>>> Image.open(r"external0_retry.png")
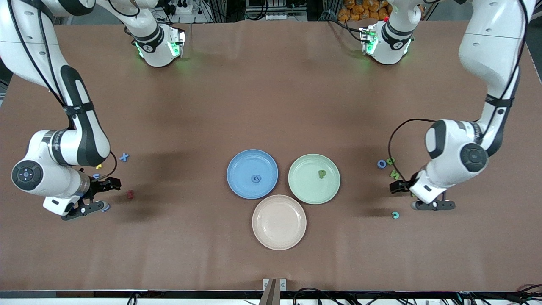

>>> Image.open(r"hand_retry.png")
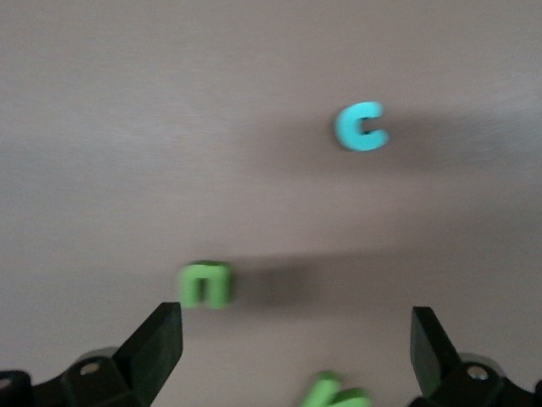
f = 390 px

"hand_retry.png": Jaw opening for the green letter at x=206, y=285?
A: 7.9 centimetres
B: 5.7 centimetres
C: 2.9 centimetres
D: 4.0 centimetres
C
